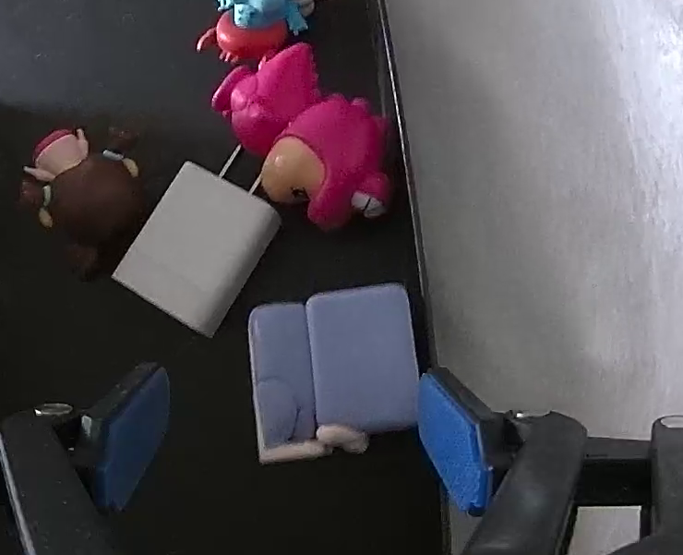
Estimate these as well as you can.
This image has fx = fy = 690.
how far between the white cube seen at column 196, row 246 and pixel column 4, row 321
Report lengths in centimetres. A rough figure will do.
That's roughly 8 cm.
Where in the image do you see the brown figurine, and how far from the camera (in centimetres)?
column 80, row 196, 22 cm
At which pixel can you see a pink figurine, and how far away, in centimetres?
column 320, row 150, 21 cm
From the camera, how far is the lavender bed-shaped toy (centimetres)? A rough figure will do.
The depth is 18 cm.
Camera-wise, pixel column 88, row 436 or pixel column 78, row 213, which is closer?
Pixel column 88, row 436 is closer.
Depth reading at pixel column 319, row 99 (centimetres)? A rough figure will do.
Close to 22 cm.
